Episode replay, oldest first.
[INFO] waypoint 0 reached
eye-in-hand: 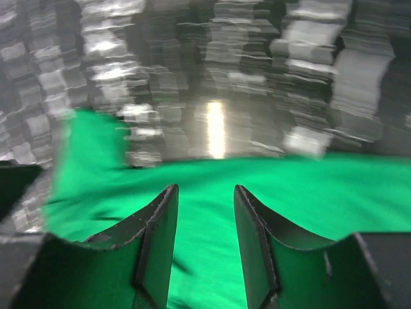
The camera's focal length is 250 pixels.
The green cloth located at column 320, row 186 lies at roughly 0.243 metres from the camera.
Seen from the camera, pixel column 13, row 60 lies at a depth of 0.347 metres.
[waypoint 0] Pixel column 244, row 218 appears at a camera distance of 0.109 metres.
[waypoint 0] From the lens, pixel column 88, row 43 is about 0.291 metres away.
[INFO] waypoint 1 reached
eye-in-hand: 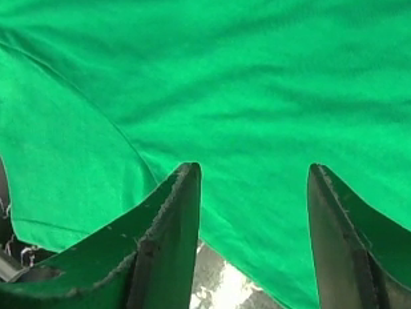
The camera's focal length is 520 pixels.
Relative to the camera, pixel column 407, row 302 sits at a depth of 0.052 metres.
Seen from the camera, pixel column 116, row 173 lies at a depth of 0.373 metres.
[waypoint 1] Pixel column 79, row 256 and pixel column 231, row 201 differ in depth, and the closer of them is pixel column 79, row 256.
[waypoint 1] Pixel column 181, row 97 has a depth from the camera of 0.320 metres.
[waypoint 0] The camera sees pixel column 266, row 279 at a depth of 0.071 metres.
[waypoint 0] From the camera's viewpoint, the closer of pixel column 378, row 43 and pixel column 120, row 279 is pixel column 120, row 279.
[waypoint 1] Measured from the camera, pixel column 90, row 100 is 0.364 metres away.
